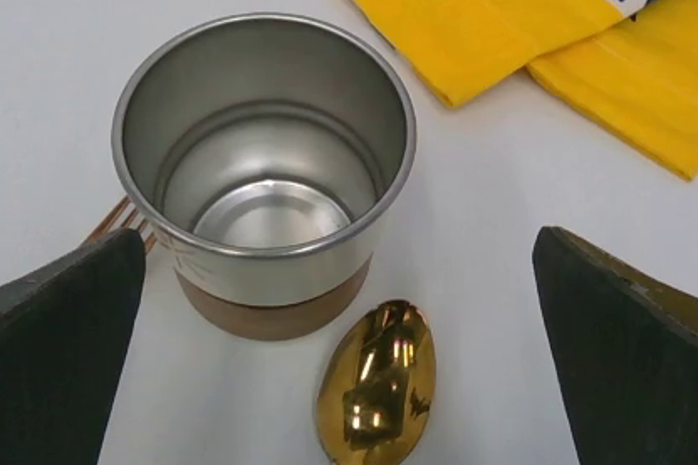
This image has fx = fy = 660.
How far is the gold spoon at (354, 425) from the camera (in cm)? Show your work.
True size ≈ 3.2 cm
Edge pixels: (316, 425), (425, 425)
Apparent size = 425 - 316 = 109 px
Distance from the camera = focal length * true size / apparent size = 660 * 3.2 / 109 = 19.4 cm
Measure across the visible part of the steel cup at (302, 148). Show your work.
True size ≈ 7.4 cm
Edge pixels: (156, 236), (404, 88)
Apparent size = sqrt((404 - 156)^2 + (236 - 88)^2) = 289 px
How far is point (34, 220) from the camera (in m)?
0.236
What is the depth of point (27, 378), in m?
0.096
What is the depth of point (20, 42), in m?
0.282
